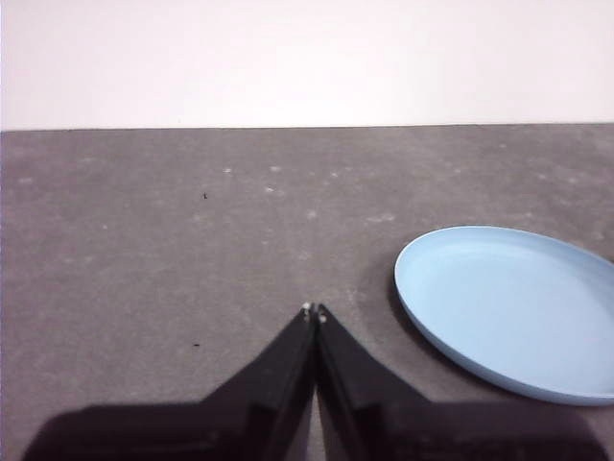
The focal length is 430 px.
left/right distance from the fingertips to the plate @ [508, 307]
155 millimetres right.

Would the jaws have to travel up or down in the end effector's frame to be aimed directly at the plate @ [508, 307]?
Down.

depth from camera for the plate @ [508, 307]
~349 millimetres.

